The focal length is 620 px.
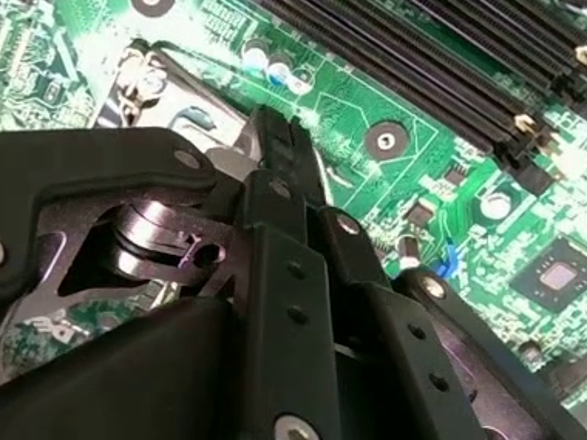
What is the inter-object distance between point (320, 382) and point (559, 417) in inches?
2.30

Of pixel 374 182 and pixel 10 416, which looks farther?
pixel 374 182

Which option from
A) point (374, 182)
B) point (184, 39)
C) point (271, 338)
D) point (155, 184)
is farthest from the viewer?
point (374, 182)

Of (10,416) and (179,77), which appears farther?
(179,77)

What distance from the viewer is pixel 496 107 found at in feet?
0.556

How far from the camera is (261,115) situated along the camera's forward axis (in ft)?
0.542

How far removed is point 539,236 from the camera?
195 mm

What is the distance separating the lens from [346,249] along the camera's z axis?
131 mm

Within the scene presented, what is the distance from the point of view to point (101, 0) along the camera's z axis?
0.161 m

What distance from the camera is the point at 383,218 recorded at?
192mm

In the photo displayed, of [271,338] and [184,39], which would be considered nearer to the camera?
[271,338]

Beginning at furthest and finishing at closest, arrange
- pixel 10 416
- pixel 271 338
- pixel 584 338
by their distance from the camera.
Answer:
1. pixel 584 338
2. pixel 271 338
3. pixel 10 416

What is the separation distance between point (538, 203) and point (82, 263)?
0.136 metres

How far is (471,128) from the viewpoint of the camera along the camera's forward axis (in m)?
0.173

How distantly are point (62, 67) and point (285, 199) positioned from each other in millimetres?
84

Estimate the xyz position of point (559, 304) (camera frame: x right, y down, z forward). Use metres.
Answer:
(0.085, 0.028, 0.206)

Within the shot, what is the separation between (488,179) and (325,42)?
0.209 feet

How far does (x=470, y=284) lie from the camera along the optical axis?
20.3 centimetres

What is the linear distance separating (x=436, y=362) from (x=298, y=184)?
0.059 meters

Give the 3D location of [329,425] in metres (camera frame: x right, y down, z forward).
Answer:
(0.004, 0.025, 0.074)

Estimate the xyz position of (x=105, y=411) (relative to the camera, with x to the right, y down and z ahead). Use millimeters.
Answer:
(-21, 21, 66)

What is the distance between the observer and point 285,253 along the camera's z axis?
0.339ft

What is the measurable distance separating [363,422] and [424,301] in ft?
0.146
